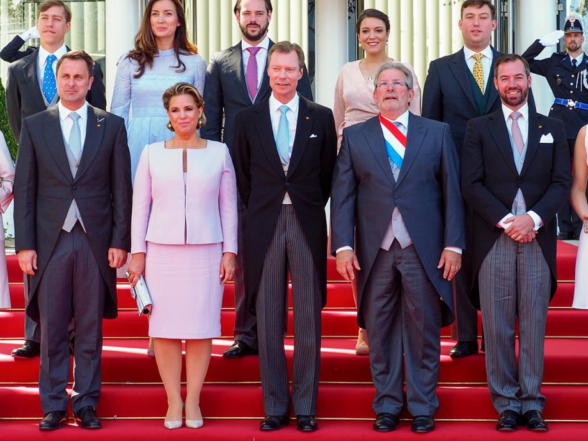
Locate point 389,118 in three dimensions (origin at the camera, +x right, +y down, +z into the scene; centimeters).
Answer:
(47, -51, 472)

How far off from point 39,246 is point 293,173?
129 cm

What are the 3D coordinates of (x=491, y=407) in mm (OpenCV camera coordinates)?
(987, 933, 4809)

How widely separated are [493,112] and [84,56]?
206 centimetres

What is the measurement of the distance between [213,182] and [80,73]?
34.6 inches

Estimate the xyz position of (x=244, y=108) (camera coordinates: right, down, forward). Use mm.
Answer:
(-251, -572, 4866)

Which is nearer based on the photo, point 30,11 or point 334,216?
point 334,216

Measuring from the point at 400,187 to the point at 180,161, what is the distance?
1.08m

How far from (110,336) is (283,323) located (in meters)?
1.42

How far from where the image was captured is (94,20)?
9518 millimetres

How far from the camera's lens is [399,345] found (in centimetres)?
465

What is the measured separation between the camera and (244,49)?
5.14 meters

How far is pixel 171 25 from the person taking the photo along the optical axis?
5.06 meters

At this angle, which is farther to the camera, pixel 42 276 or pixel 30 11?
pixel 30 11

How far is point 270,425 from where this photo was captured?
15.1 ft

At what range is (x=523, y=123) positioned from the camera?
4746mm

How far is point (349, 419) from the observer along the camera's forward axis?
485cm

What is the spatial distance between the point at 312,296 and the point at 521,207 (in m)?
1.10

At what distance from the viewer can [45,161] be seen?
4.67 meters

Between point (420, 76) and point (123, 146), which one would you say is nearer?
point (123, 146)

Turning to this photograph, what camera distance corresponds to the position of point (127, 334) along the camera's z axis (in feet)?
18.5
